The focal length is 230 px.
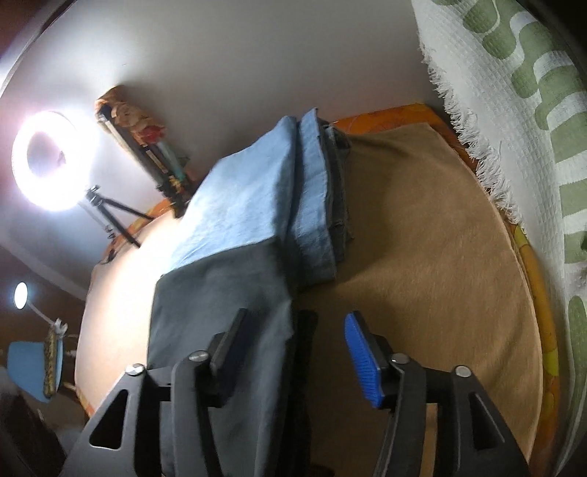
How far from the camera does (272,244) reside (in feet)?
0.662

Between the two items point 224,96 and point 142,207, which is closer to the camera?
point 224,96

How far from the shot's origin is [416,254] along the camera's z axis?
20.6 centimetres

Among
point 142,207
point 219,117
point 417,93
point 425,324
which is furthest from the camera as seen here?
point 142,207

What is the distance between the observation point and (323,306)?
22.4 cm

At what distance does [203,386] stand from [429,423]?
17.8 cm

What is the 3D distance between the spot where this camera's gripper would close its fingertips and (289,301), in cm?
5.3

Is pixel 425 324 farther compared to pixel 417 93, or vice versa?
pixel 417 93

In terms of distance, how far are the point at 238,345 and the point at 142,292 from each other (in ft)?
1.374

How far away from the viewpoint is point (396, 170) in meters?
0.270

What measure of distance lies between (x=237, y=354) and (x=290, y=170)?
234 millimetres

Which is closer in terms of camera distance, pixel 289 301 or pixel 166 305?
pixel 289 301

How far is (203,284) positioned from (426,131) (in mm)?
381

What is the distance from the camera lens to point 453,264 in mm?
183

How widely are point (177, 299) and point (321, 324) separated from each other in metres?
0.170

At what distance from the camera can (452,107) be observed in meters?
0.201

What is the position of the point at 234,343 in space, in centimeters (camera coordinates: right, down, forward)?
(-2.4, 3.6, 8.5)

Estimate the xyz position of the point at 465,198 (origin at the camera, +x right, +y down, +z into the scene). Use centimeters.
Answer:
(19.5, -6.3, 20.5)

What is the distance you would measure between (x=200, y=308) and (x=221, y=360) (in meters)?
0.172

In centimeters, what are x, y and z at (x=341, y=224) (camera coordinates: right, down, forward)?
(5.0, -3.1, 24.5)

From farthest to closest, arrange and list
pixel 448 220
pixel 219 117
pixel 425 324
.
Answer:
pixel 219 117, pixel 448 220, pixel 425 324

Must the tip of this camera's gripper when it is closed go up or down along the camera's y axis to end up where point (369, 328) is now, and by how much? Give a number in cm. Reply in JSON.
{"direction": "down", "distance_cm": 3.2}

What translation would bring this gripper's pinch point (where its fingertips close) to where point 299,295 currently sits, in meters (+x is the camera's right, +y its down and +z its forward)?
(0.004, 0.008, 0.113)

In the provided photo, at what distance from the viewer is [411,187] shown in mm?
247

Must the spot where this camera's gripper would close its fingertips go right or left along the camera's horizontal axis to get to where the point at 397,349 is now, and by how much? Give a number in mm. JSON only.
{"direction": "right", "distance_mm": 88}

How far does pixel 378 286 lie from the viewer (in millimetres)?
210

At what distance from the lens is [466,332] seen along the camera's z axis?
148mm
